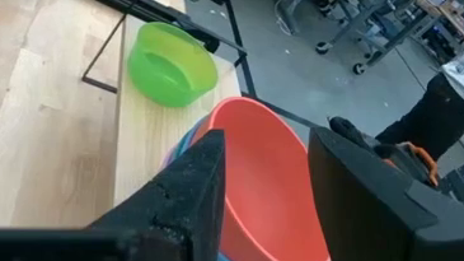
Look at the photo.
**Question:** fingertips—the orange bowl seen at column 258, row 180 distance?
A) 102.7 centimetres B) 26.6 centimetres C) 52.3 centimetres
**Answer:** B) 26.6 centimetres

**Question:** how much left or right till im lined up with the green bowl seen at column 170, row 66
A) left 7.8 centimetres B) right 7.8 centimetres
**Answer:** A) left 7.8 centimetres

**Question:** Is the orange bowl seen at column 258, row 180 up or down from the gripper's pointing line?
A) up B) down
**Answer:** B) down

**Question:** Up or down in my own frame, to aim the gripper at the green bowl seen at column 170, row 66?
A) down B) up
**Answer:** A) down

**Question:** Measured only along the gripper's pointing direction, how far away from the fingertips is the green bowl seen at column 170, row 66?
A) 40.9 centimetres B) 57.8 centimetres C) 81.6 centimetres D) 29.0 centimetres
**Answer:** A) 40.9 centimetres

